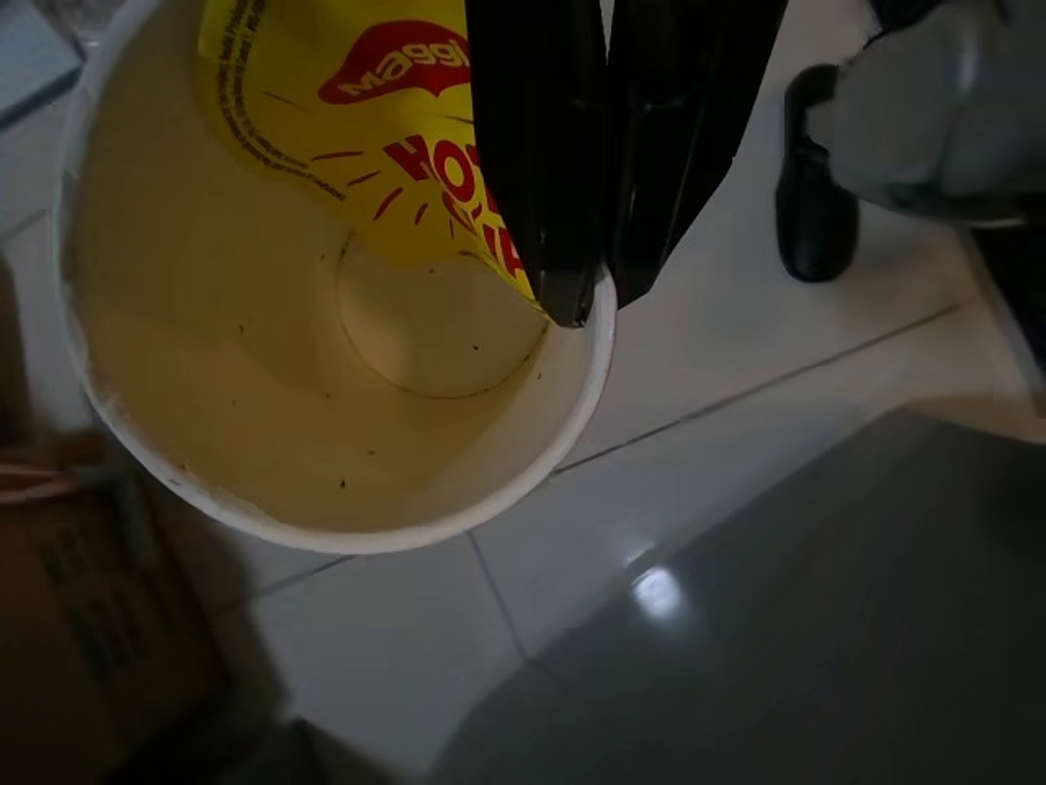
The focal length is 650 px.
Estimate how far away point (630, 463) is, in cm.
62.0
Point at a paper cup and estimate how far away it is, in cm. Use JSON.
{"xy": [255, 355], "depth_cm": 14.4}
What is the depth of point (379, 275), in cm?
16.9
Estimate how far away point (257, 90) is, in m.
0.099
